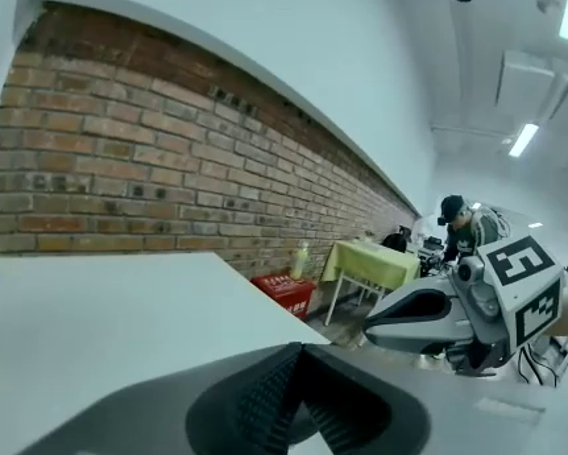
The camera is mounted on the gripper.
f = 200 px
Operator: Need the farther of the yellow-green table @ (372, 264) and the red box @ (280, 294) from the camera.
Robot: The yellow-green table
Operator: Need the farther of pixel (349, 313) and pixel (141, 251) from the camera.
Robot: Pixel (349, 313)
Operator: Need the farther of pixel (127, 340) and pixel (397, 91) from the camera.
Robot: Pixel (397, 91)
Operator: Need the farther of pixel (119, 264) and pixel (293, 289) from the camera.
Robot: Pixel (293, 289)
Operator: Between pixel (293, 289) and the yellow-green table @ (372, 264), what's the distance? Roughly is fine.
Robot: Roughly 66 cm
